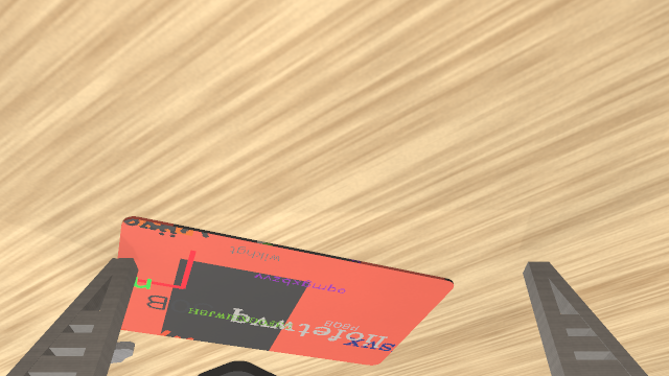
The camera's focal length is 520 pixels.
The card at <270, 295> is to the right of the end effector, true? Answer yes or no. no
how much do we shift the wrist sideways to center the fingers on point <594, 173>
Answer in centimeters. Approximately 5.6 cm right.
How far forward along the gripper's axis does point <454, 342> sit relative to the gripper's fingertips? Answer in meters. Around 0.006 m forward.
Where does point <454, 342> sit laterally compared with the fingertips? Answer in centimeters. My estimate is 3.9 cm right.
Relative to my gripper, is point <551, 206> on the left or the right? From what I can see, right.
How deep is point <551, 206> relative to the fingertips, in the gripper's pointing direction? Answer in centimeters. About 0.5 cm.
